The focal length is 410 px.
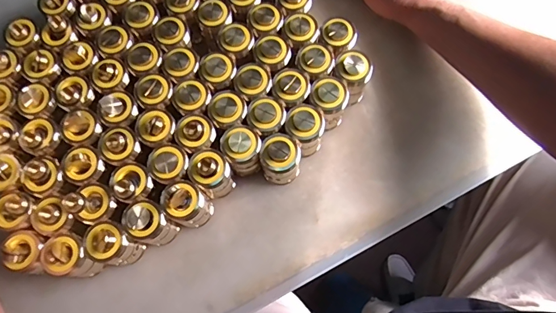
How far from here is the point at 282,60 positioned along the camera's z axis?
43.3 cm

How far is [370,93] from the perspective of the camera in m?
0.469

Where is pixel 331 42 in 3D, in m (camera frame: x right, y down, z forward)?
(0.056, -0.119, 0.425)

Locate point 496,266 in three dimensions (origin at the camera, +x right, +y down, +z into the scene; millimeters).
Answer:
(303, 153, 563)

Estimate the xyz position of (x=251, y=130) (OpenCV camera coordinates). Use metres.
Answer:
(-0.026, -0.026, 0.402)

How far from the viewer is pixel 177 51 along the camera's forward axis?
42.3 centimetres

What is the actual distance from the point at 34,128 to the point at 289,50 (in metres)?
0.269

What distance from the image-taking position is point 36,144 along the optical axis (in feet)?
1.321

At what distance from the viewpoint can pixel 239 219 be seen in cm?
43.8

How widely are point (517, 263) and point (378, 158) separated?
0.870 ft

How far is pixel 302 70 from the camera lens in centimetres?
41.8

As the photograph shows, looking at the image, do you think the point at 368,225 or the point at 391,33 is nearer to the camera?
the point at 368,225

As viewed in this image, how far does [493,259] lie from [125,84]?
0.530 metres

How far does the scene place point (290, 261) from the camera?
425mm

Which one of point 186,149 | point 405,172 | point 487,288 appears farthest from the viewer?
point 487,288

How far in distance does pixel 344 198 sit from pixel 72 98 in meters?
0.299

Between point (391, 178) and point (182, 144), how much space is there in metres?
0.226

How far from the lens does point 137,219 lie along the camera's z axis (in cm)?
37.3

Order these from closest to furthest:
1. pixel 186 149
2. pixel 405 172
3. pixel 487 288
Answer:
pixel 186 149 → pixel 405 172 → pixel 487 288

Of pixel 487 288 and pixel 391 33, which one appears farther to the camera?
pixel 487 288

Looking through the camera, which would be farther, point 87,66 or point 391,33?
point 391,33

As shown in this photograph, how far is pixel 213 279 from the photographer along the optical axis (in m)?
0.419

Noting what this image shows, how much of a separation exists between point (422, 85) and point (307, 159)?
0.158m
